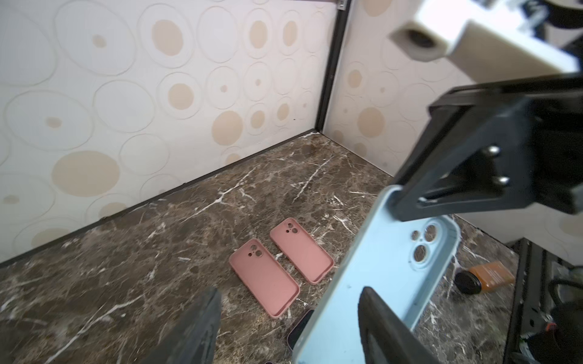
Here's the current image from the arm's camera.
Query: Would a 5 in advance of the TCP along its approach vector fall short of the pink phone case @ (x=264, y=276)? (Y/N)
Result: Y.
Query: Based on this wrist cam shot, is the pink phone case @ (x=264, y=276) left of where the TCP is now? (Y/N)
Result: Y.
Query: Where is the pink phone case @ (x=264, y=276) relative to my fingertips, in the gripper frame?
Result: Left 1.8 in, down 10.1 in, forward 9.0 in.
